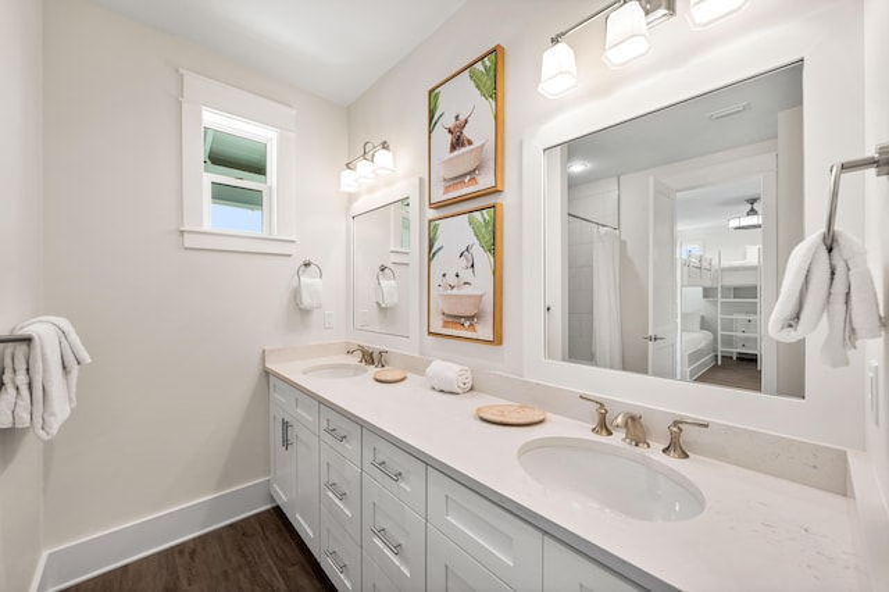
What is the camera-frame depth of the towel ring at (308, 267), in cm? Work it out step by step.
Edge pixels: (296, 270), (322, 270)
Real size across the line of sight ≈ 16.7 cm
Size in pixels = 322 - 296 = 26 px
Focal length ≈ 360 px
Distance = focal length × real size / size in pixels = 360 × 16.7 / 26 = 231.2 cm
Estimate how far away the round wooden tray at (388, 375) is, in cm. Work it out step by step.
Edge pixels: (373, 375), (407, 375)
Real size across the line of sight ≈ 17.2 cm
Size in pixels = 407 - 373 = 34 px
Distance = focal length × real size / size in pixels = 360 × 17.2 / 34 = 182.1 cm
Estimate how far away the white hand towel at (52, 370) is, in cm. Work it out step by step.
Edge pixels: (33, 318), (54, 436)
Real size across the line of sight ≈ 36.2 cm
Size in pixels = √((54 - 33)² + (436 - 318)²) = 120 px
Distance = focal length × real size / size in pixels = 360 × 36.2 / 120 = 108.6 cm
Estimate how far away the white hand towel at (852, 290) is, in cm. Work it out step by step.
Edge pixels: (850, 235), (840, 366)
Real size across the line of sight ≈ 20.0 cm
Size in pixels = √((850 - 840)² + (366 - 235)²) = 131 px
Distance = focal length × real size / size in pixels = 360 × 20.0 / 131 = 55.0 cm
